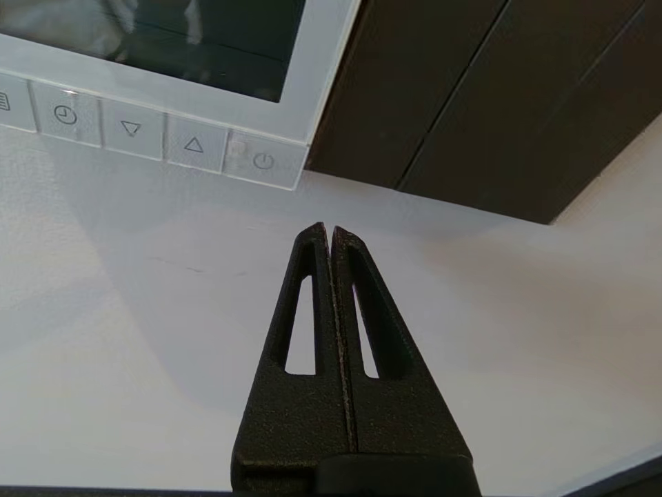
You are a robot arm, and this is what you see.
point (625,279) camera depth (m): 0.191
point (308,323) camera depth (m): 0.205
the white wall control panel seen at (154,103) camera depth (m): 0.105
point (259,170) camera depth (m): 0.119
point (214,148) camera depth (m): 0.114
